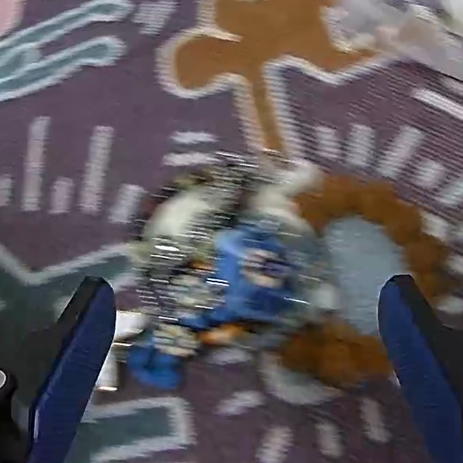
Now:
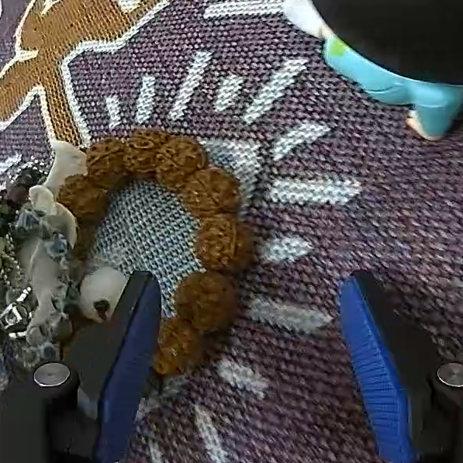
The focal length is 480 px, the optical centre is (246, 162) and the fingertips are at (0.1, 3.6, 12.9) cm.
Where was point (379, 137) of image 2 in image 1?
out of view
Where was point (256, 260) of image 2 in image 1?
[434, 307]
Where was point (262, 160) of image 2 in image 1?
[449, 237]
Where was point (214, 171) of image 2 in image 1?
[427, 237]
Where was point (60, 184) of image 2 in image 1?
[291, 196]
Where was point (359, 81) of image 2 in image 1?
out of view
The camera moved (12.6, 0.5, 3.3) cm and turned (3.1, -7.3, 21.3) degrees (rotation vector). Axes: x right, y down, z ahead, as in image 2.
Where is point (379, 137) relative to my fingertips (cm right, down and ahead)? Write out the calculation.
In image 1: out of view, so can't triangulate
Estimated depth ≈ 15.0 cm
Right of the camera = (x − centre x) × depth ÷ focal length = (379 − 246) × 15.0 ÷ 480 = 4.2 cm
Down from the camera = (y − centre y) × depth ÷ focal length = (137 − 162) × 15.0 ÷ 480 = -0.8 cm
Offset = (right, down, depth) − fingertips = (4.2, -0.8, 15.0) − (0.1, 3.6, 12.9) = (4.1, -4.4, 2.1) cm
Between the fingers? no
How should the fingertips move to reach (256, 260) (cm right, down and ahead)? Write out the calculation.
In image 1: (434, 307)
Lens distortion: too large to triangulate
Estimated depth ≈ 14.9 cm
Right of the camera = (x − centre x) × depth ÷ focal length = (256 − 246) × 14.9 ÷ 480 = 0.3 cm
Down from the camera = (y − centre y) × depth ÷ focal length = (260 − 162) × 14.9 ÷ 480 = 3.0 cm
Offset = (right, down, depth) − fingertips = (0.3, 3.0, 14.9) − (0.1, 3.6, 12.9) = (0.2, -0.6, 2.0) cm
Between the fingers? no
